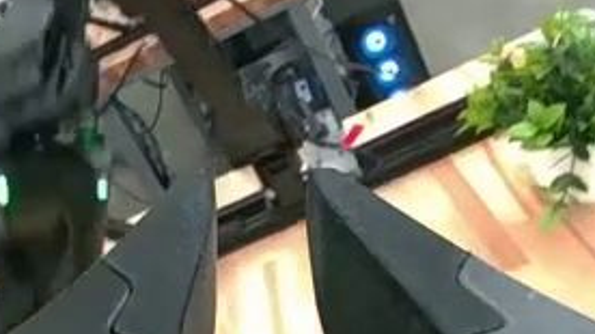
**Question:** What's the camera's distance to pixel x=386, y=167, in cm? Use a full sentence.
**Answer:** Pixel x=386, y=167 appears at a camera distance of 82.1cm.

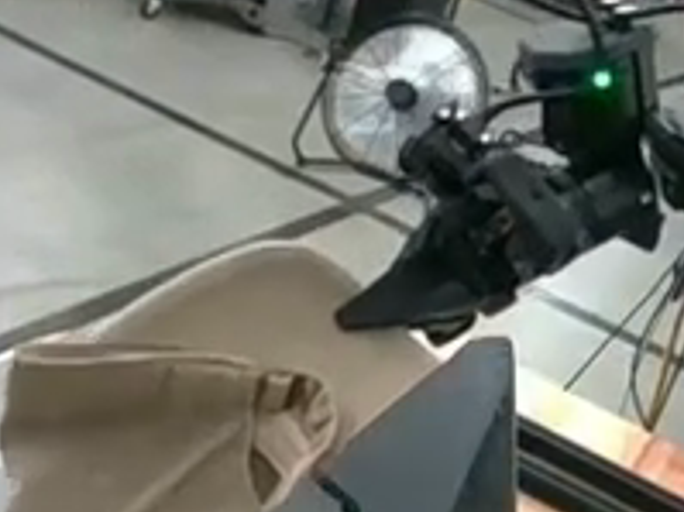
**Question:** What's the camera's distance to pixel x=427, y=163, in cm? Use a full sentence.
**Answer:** Pixel x=427, y=163 appears at a camera distance of 59.6cm.

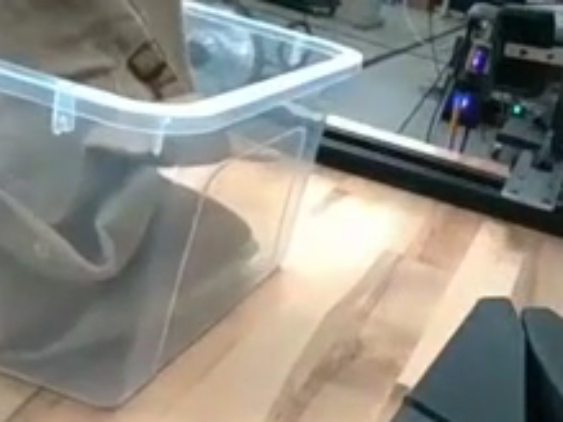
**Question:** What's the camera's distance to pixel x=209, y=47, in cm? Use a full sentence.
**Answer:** Pixel x=209, y=47 appears at a camera distance of 55.6cm.

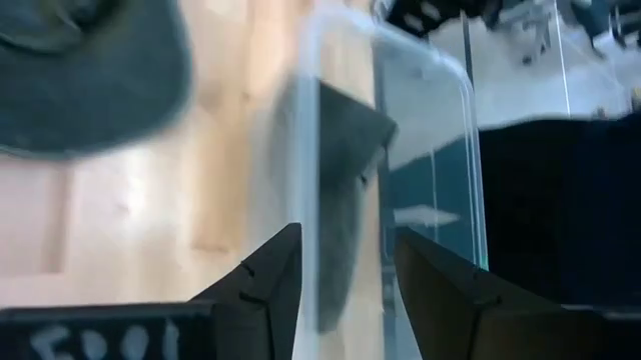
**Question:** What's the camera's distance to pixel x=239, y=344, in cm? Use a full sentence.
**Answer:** Pixel x=239, y=344 appears at a camera distance of 4.6cm.

